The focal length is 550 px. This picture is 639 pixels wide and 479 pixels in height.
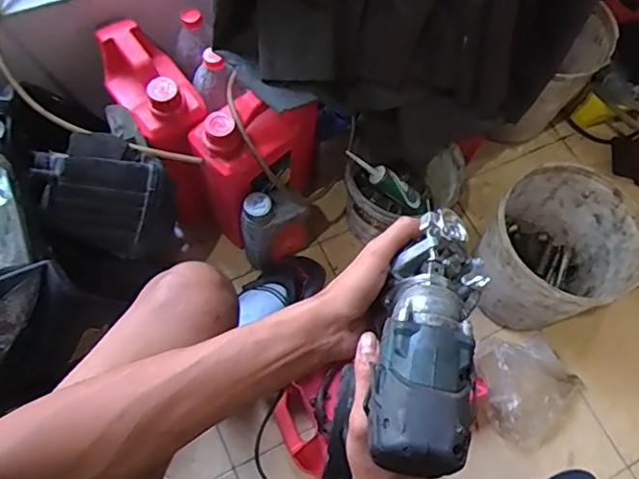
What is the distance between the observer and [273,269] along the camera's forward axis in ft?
3.287

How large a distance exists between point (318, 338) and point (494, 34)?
57.7 centimetres

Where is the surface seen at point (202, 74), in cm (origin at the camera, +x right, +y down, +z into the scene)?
(-17.6, -24.9, 82.7)

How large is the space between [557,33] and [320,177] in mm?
441

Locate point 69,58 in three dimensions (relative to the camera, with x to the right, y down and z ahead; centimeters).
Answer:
(-37.5, -27.1, 82.9)

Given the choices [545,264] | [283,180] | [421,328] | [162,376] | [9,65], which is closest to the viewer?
[421,328]

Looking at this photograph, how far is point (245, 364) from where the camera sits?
408 mm

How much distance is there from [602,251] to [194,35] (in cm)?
76.0

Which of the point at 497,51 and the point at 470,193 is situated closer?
the point at 497,51

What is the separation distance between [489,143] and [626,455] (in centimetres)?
62.6

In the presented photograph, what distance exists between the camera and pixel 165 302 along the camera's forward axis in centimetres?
45.0

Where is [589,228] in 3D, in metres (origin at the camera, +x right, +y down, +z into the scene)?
(0.470, -0.019, 0.934)

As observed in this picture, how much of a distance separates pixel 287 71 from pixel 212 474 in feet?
2.047

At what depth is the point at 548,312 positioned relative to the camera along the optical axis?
2.810ft

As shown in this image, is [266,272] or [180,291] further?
[266,272]

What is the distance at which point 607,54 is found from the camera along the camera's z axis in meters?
0.986

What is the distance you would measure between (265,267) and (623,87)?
2.732ft

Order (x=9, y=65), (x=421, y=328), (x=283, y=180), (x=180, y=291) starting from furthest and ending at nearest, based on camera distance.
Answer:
(x=283, y=180) > (x=9, y=65) > (x=180, y=291) > (x=421, y=328)

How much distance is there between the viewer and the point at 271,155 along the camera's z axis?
0.815m

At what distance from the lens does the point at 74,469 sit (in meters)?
0.372

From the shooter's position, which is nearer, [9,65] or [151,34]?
[9,65]

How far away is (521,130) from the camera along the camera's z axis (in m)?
1.114

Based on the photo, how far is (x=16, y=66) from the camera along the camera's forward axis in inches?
30.24
